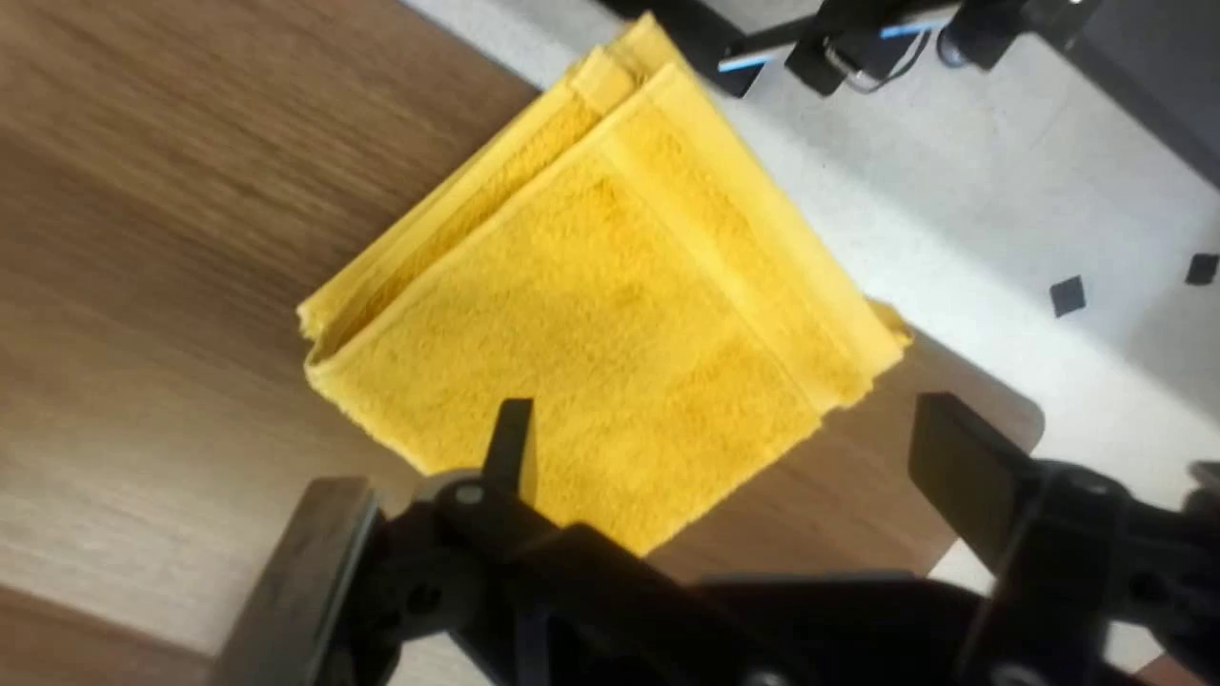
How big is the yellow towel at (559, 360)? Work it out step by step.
Physical span: about 16.8 cm
Endpoints: (425, 472), (773, 185)
Span in pixels = sqrt((773 - 425)^2 + (472 - 185)^2) = 451 px
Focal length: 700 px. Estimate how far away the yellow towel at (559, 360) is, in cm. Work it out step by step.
Distance = focal length * physical span / span in pixels = 700 * 16.8 / 451 = 26.1 cm
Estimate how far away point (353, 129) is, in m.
0.25
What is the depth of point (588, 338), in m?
0.26
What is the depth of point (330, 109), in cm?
24.6
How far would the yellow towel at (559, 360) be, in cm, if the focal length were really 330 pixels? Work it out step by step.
Distance = focal length * physical span / span in pixels = 330 * 16.8 / 451 = 12.3 cm
